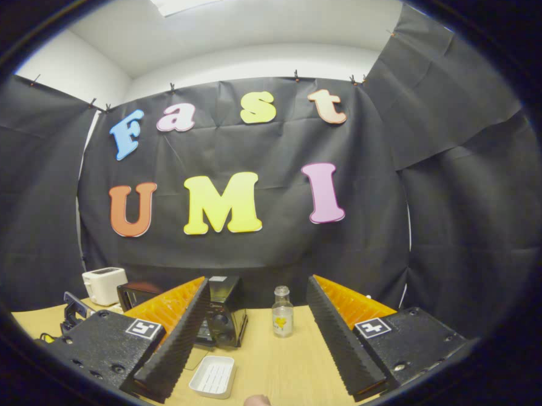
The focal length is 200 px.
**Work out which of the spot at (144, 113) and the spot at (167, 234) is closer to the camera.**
The spot at (167, 234)

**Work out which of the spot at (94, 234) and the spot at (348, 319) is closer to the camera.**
The spot at (348, 319)

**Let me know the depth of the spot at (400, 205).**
0.831 metres

